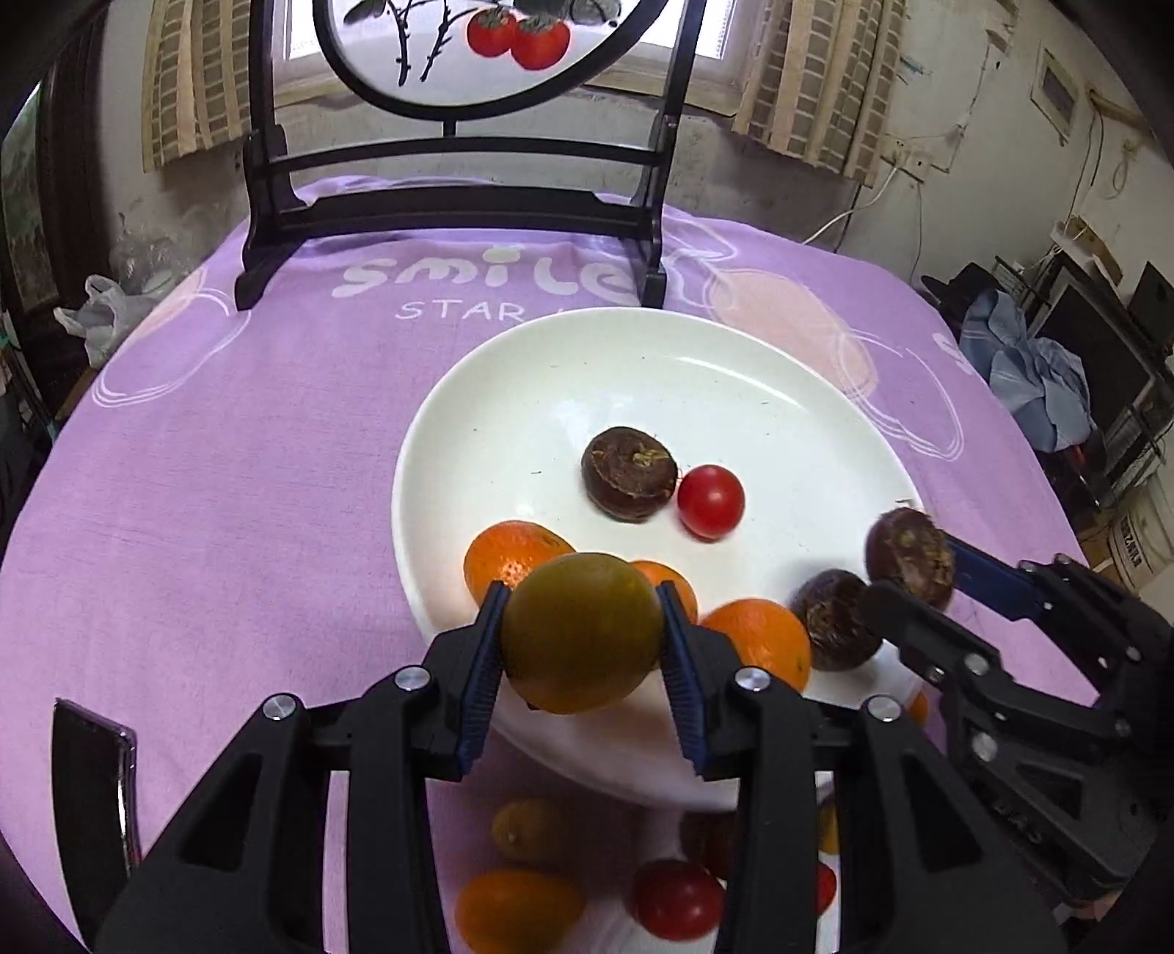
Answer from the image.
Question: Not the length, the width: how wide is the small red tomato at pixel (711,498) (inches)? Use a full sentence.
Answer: A grasp on the small red tomato at pixel (711,498) requires a jaw opening of about 1.2 inches.

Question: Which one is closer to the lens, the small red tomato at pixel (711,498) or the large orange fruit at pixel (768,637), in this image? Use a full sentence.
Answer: Of the small red tomato at pixel (711,498) and the large orange fruit at pixel (768,637), the one in front from the camera's view is the large orange fruit.

